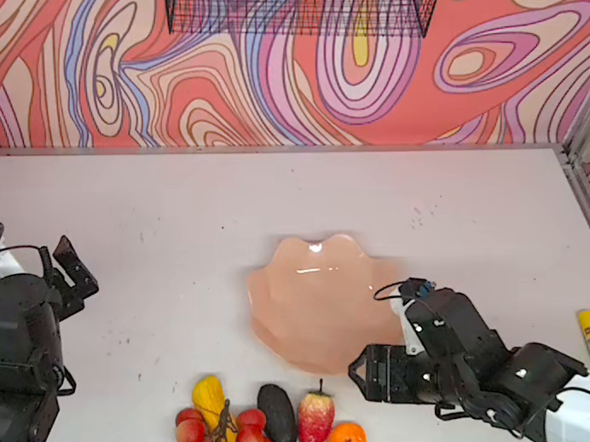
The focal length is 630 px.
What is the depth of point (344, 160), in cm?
127.2
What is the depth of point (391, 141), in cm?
127.1
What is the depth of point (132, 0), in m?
1.04
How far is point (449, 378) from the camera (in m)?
0.66
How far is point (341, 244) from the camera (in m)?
1.02
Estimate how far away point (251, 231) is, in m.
1.11
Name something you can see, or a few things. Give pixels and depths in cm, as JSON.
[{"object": "small orange tangerine", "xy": [347, 439], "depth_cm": 83.2}, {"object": "dark fake avocado", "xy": [281, 422], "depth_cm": 84.5}, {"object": "red fake strawberry", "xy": [316, 410], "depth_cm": 85.0}, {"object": "yellow fake mango", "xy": [209, 393], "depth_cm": 87.1}]
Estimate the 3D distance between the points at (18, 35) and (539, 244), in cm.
98.2
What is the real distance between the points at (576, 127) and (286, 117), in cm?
57.9
